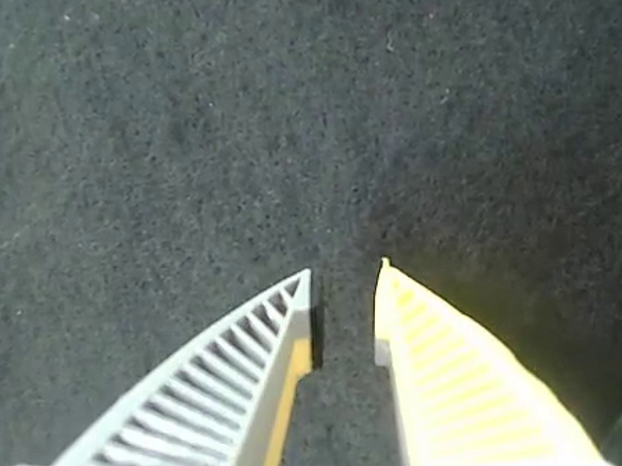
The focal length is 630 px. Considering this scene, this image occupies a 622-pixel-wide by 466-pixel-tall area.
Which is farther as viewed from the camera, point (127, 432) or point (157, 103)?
point (157, 103)

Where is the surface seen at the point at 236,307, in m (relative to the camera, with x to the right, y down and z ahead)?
(-0.017, 0.017, 0.151)

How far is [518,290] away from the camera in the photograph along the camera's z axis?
127 millimetres

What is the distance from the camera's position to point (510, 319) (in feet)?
0.42

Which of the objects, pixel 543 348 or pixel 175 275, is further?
pixel 175 275

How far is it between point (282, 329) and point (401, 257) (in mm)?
39

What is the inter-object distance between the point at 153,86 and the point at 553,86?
0.09m

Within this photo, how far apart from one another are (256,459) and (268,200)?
0.07 metres

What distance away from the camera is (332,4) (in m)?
0.14

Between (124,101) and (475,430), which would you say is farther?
(124,101)

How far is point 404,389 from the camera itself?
9.1 centimetres

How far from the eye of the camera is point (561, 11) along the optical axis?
122 mm

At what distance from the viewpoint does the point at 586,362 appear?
0.405 ft

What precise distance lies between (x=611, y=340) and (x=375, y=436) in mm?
53

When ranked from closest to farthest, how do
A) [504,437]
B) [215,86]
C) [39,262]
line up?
[504,437] < [215,86] < [39,262]

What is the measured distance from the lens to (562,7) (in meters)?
0.12

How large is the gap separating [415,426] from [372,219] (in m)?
0.06

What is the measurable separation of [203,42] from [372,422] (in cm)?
9.6

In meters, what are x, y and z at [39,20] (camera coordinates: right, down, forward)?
(-0.071, -0.056, 0.168)

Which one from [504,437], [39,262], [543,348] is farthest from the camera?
[39,262]

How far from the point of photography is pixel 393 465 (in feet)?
0.46

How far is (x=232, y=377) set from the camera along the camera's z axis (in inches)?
3.85

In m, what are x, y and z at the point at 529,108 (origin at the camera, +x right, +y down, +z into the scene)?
(0.044, -0.025, 0.125)
